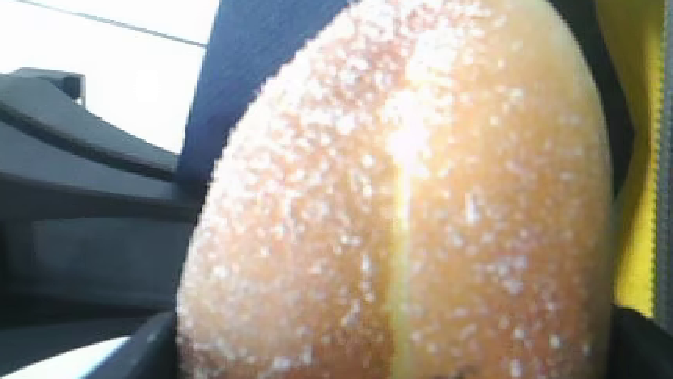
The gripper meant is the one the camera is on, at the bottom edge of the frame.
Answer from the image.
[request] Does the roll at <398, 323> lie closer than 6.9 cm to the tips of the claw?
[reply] yes
